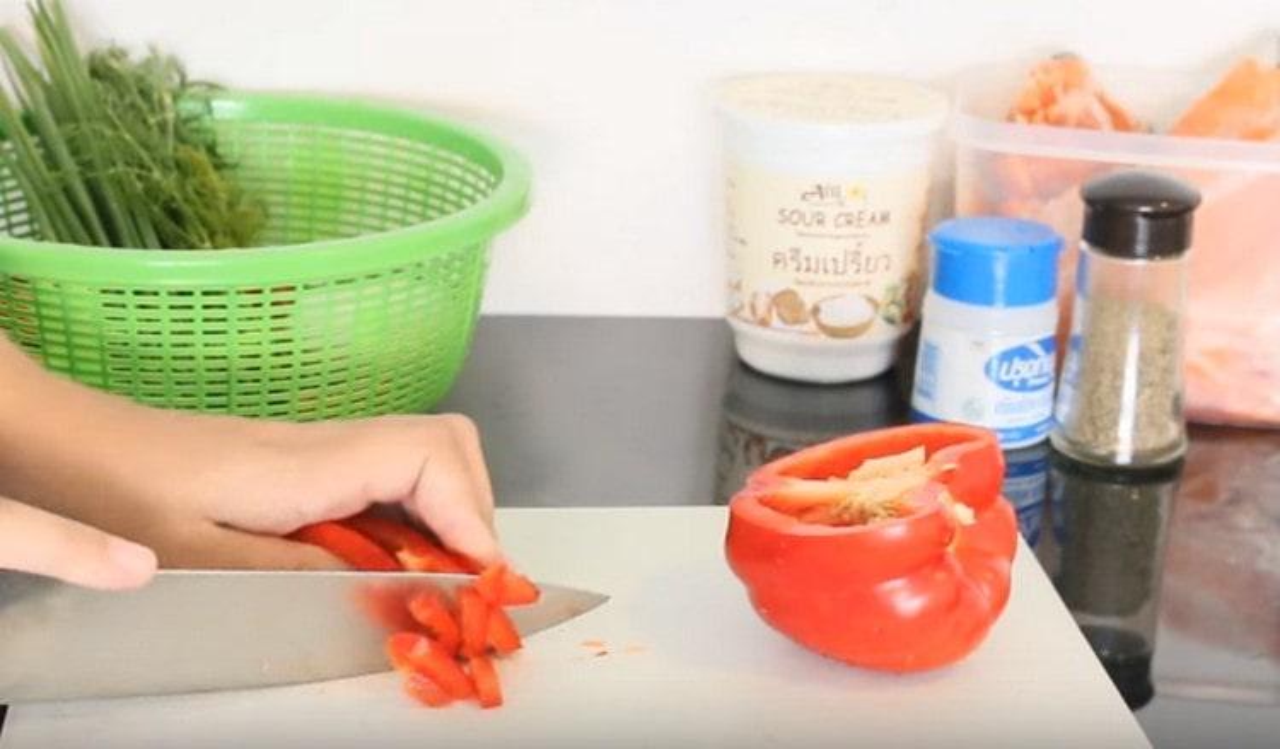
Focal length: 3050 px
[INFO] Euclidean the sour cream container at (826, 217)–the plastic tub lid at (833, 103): 4.7 cm
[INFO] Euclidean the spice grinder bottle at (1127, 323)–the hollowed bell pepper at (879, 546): 19.4 cm
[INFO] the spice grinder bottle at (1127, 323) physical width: 4.0 cm
